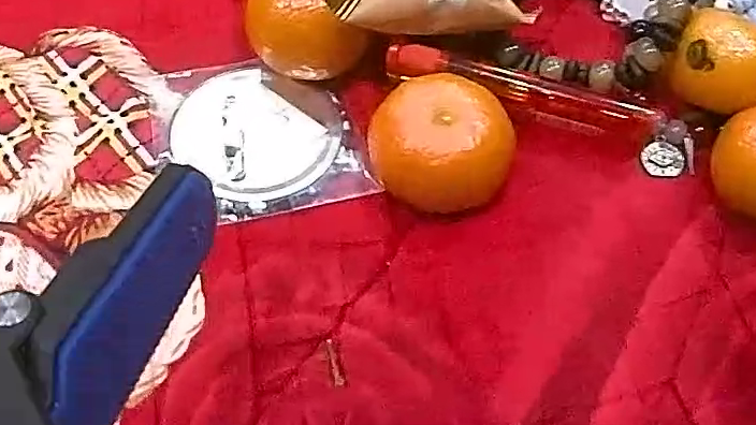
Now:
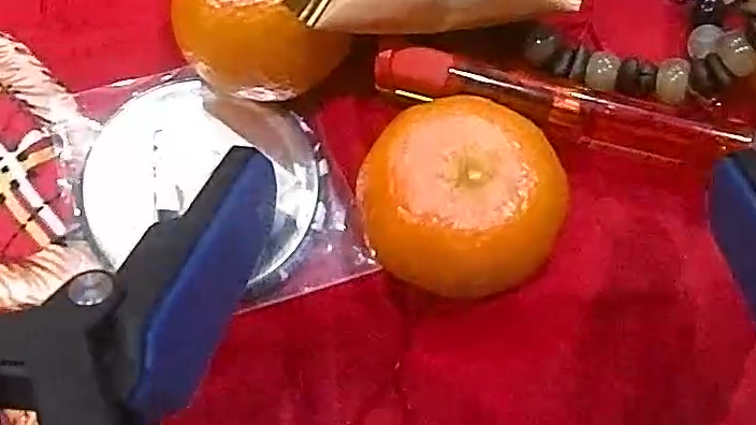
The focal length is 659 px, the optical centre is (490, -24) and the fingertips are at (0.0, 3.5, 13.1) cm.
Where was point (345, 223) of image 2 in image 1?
[359, 161]
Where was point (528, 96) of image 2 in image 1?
[493, 79]
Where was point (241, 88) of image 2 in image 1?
[293, 68]
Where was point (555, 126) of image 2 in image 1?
[513, 101]
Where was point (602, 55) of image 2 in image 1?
[553, 57]
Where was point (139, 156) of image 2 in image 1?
[214, 113]
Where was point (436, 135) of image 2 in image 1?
[423, 94]
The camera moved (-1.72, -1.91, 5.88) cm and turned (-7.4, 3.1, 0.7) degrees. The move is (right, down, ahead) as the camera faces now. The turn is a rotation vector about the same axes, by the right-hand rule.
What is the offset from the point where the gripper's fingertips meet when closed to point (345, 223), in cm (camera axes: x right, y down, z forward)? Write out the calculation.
Match in image 1: (359, 161)
Lens distortion: noticeable, but triangulation still works here
Without the rotation = (359, 161) rotated by (7.4, -3.1, -0.7) degrees = (327, 75)
Shift in y = 75 − 223 = -148 px
Pixels from centre = 75 − (-24) = 99 px
Depth = (focal length × move down − pixels from centre × move ahead) ÷ shift = (659 × (-1.91) − 99 × 5.88) ÷ (-148) = (-1258.69 − 582.12) ÷ (-148) = -1840.81 ÷ (-148) = 12.4 cm
Right of the camera ≈ -2.9 cm
Down from the camera ≈ 5.0 cm
Offset = (right, down, depth) − fingertips = (-2.9, 5.0, 12.4) − (0.0, 3.5, 13.1) = (-2.9, 1.5, -0.7) cm
Is that point where the fingertips would close? maybe
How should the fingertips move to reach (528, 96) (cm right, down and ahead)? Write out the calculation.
Match in image 1: (493, 79)
Lens distortion: small
Without the rotation = (493, 79) rotated by (7.4, -3.1, -0.7) degrees = (458, -7)
Shift in y = -7 − 96 = -103 px
Pixels from centre = -7 − (-24) = 17 px
Depth = (focal length × move down − pixels from centre × move ahead) ÷ shift = (659 × (-1.91) − 17 × 5.88) ÷ (-103) = (-1258.69 − 99.96) ÷ (-103) = -1358.65 ÷ (-103) = 13.2 cm
Right of the camera = (x − centre x) × depth ÷ focal length = (528 − 490) × 13.2 ÷ 659 = 0.8 cm
Down from the camera = (y − centre y) × depth ÷ focal length = (96 − (-24)) × 13.2 ÷ 659 = 2.4 cm
Offset = (right, down, depth) − fingertips = (0.8, 2.4, 13.2) − (0.0, 3.5, 13.1) = (0.8, -1.1, 0.1) cm
Is that point where the fingertips would close? yes
